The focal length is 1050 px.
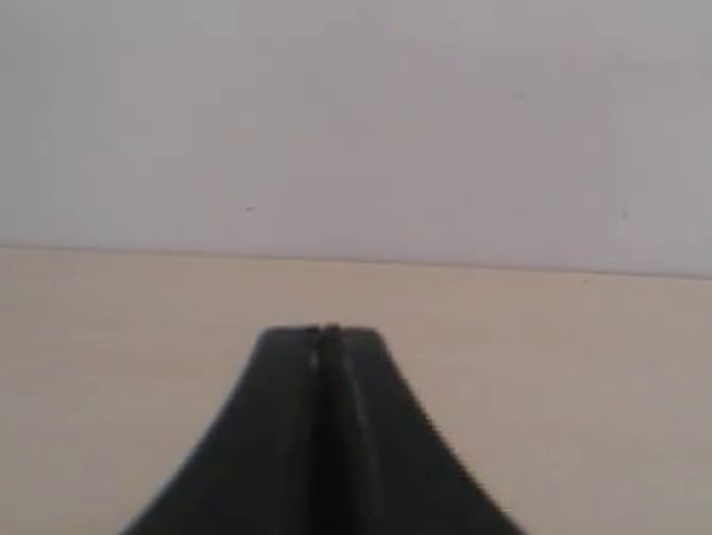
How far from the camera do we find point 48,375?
57.4 centimetres

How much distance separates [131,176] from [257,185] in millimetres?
84

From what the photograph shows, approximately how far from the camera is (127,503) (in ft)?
1.588

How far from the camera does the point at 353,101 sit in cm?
66.4

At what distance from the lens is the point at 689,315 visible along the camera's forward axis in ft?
2.220

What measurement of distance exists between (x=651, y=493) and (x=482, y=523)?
45.5cm

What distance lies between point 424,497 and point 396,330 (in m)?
0.553

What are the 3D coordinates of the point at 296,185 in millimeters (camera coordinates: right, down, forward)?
(-40, -54, 694)

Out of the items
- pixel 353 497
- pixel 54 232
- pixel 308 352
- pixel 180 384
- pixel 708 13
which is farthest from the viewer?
pixel 54 232

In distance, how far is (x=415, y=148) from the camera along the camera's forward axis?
68.1 centimetres

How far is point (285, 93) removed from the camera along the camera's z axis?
2.171 ft

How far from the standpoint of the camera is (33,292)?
0.660 m

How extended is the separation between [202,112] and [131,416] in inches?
8.43

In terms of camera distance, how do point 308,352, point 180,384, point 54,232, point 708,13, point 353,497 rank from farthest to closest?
point 54,232
point 708,13
point 180,384
point 308,352
point 353,497

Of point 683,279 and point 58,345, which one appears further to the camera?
point 683,279

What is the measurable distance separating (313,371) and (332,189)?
23.37 inches

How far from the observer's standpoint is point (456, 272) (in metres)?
0.715

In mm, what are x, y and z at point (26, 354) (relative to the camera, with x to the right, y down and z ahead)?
(-183, 48, 593)

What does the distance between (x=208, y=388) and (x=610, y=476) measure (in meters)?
0.207

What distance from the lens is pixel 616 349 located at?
632 millimetres

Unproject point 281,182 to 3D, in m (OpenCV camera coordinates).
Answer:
(-0.049, -0.055, 0.693)

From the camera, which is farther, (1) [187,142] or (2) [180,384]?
(1) [187,142]
